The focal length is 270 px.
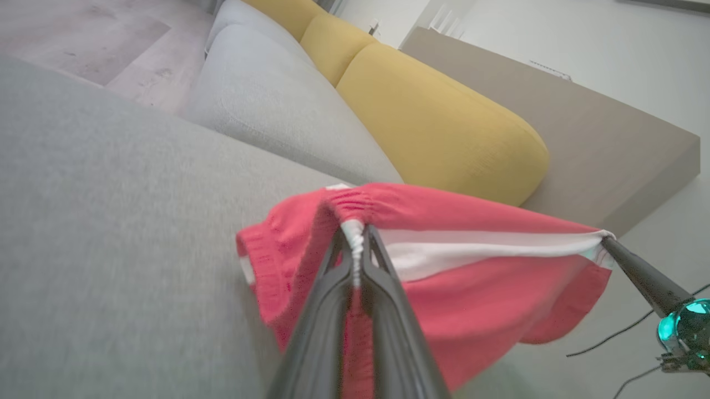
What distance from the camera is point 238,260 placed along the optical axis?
0.634 feet

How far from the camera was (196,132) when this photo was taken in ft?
0.969

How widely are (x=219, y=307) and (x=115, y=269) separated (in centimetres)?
5.8

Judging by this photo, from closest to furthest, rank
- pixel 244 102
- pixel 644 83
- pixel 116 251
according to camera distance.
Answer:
pixel 116 251 → pixel 244 102 → pixel 644 83

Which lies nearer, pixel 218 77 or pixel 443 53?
pixel 218 77

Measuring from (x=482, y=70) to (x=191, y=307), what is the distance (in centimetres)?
139.5

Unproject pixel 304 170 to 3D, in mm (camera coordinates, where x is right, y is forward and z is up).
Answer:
(-74, 390, 60)

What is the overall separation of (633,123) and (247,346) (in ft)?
3.499

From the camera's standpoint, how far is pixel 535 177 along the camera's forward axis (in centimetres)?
80.0

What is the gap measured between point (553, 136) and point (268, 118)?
0.897m

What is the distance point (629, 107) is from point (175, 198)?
111.0cm

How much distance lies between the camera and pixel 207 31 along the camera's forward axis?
2118 millimetres

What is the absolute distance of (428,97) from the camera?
0.930 meters

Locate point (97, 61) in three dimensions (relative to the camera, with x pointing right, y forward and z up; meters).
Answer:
(-0.945, 0.938, 0.554)

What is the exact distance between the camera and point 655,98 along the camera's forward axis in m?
0.875

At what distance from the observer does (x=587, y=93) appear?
838 mm

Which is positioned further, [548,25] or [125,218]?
[548,25]

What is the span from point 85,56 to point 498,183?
4.811ft

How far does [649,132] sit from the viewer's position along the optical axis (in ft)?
2.268

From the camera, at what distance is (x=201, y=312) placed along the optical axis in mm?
153

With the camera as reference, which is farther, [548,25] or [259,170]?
[548,25]

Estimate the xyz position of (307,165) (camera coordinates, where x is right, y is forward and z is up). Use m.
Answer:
(-0.102, 0.577, 0.099)

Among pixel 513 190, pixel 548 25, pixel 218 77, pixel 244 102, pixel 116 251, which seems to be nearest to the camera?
pixel 116 251
